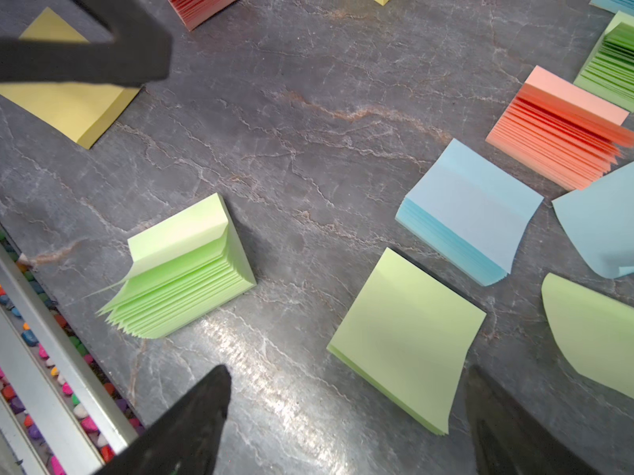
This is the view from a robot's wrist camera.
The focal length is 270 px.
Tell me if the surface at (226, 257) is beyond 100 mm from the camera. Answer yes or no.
Yes
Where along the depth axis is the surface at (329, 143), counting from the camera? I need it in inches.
Looks like 9 in.
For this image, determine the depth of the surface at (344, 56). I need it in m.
0.25 m or so.
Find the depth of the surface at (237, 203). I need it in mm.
I'd estimate 228 mm.
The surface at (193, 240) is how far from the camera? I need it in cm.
Close to 21 cm.
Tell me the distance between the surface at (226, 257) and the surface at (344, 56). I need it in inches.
They're about 8 in apart.
